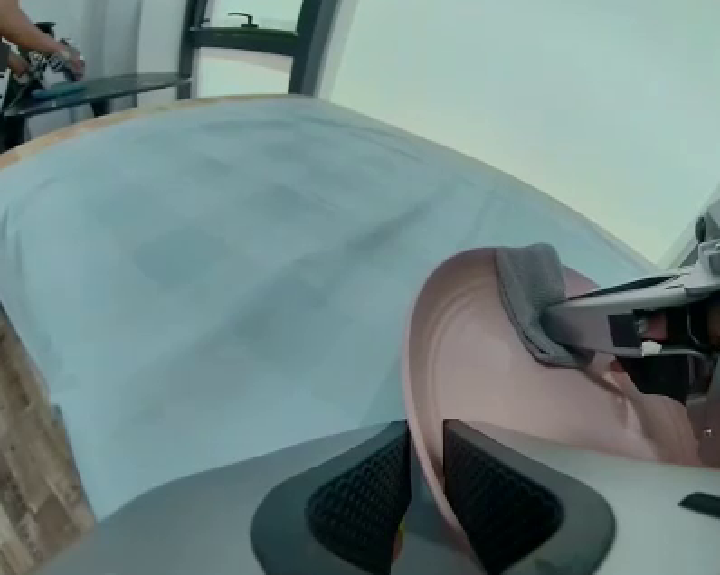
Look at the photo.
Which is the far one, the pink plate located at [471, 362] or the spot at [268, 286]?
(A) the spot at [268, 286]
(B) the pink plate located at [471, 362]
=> A
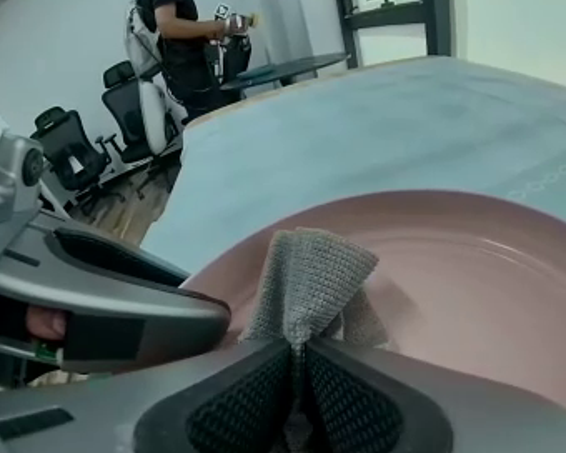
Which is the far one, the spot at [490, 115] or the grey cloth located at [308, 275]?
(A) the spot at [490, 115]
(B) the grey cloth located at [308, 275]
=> A
